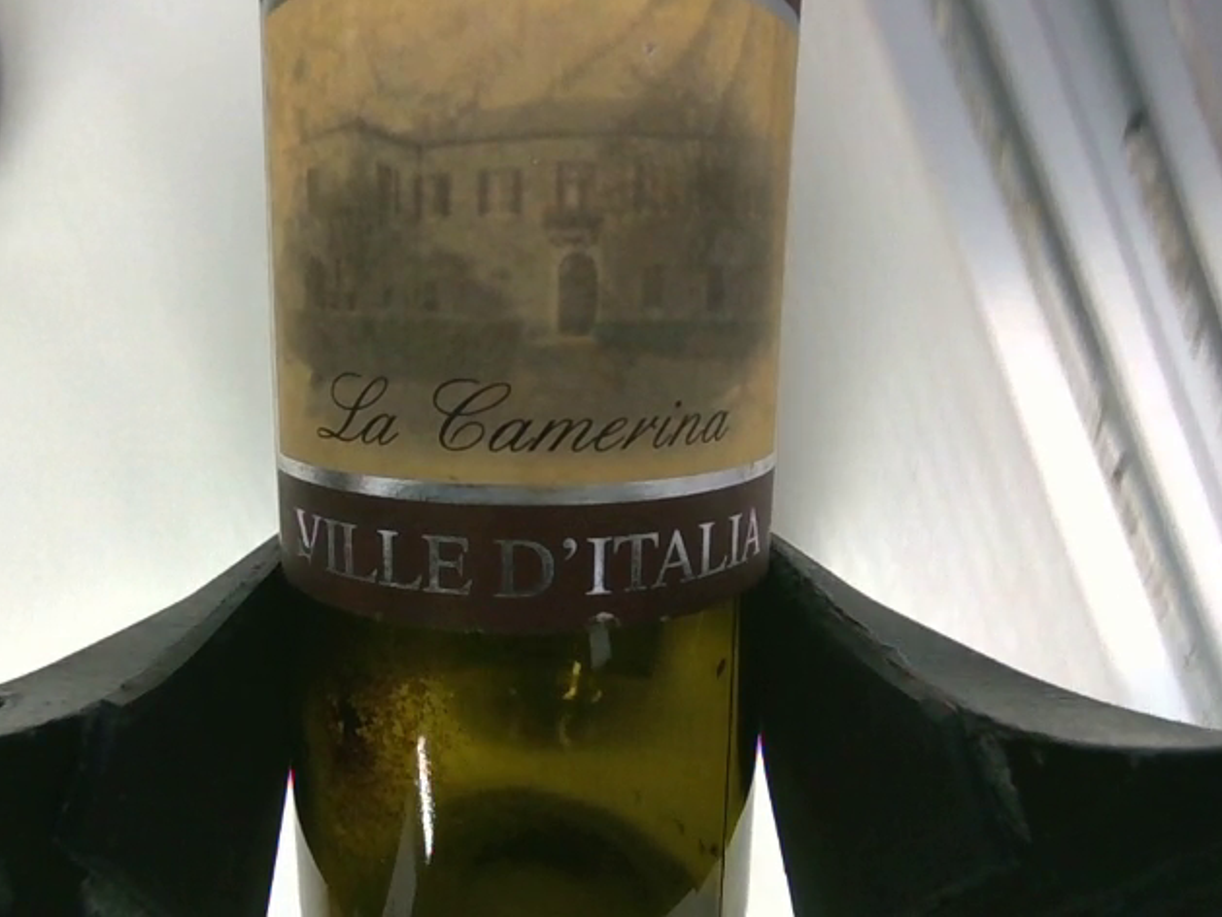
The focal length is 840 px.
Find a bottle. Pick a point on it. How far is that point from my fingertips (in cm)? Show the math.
Where the fingertips would meet: at (530, 548), depth ≈ 15.0 cm
Bottle: at (529, 135), depth ≈ 9.2 cm
Forward = object depth - fingertip depth = 9.2 - 15.0 = -5.8 cm
Right of the fingertips ≈ 0.0 cm
Down from the fingertips ≈ -5.2 cm
Total distance = sqrt(forward^2 + right^2 + down^2) = sqrt((-5.8)^2 + 0.0^2 + (-5.2)^2) = 7.8 cm
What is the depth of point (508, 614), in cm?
9.8
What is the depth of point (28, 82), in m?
0.17
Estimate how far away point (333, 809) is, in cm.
10.8
